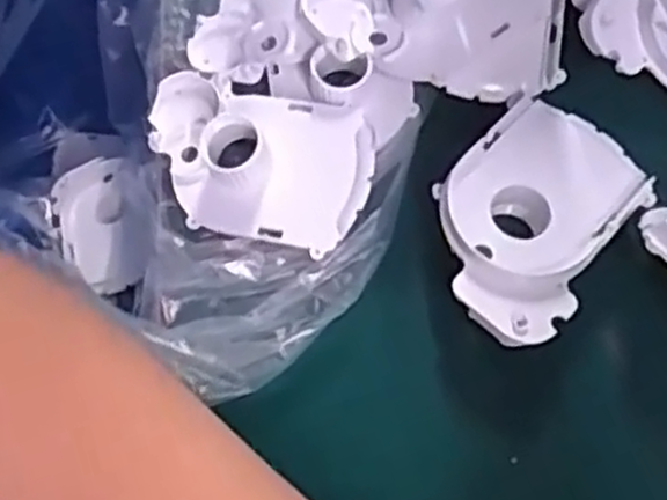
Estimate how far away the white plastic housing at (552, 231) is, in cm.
36.9
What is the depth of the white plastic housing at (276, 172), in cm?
38.4
